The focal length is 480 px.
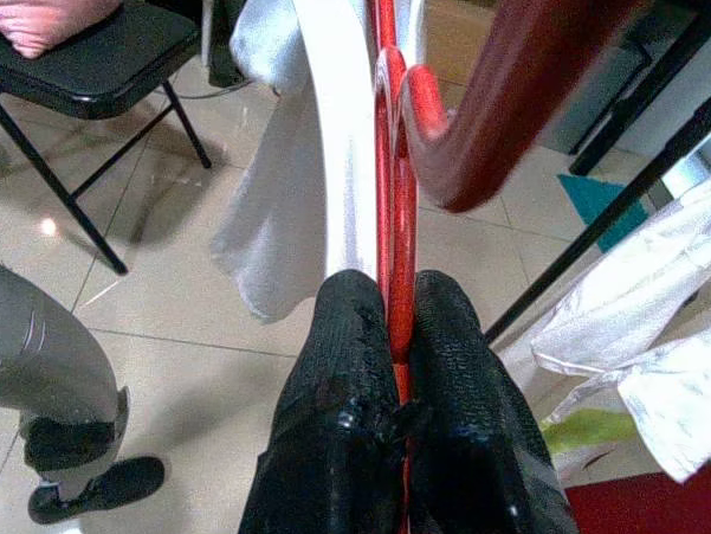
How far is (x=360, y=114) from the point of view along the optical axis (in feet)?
0.384

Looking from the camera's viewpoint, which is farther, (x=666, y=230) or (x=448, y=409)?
(x=666, y=230)

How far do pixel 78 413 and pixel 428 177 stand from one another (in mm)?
493

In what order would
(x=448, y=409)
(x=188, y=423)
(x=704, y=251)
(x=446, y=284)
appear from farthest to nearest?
(x=188, y=423), (x=704, y=251), (x=446, y=284), (x=448, y=409)

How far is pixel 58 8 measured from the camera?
0.812m

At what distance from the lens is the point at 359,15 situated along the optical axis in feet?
0.418

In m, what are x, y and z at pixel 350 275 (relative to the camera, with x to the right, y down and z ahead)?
(-0.001, 0.001, 0.083)

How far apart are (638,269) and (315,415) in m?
0.510

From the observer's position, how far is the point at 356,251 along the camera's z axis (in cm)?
10.9

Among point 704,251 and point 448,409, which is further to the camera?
point 704,251

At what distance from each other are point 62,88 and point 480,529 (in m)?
0.938

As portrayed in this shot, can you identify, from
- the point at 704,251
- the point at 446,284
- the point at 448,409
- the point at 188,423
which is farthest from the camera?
the point at 188,423

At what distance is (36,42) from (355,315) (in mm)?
995

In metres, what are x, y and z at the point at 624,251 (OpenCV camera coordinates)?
(0.286, -0.017, 0.506)

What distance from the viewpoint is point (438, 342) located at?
7.2cm

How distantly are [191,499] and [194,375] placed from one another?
21.6 centimetres

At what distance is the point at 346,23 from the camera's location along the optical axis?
12.8 cm

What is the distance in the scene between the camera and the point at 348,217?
0.112 metres

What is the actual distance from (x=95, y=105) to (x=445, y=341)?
2.926 feet

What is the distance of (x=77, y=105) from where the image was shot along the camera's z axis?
2.577 ft

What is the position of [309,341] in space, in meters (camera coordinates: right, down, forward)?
(-0.007, 0.011, 0.072)

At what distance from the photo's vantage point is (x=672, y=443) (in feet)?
1.245

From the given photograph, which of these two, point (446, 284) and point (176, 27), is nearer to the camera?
point (446, 284)
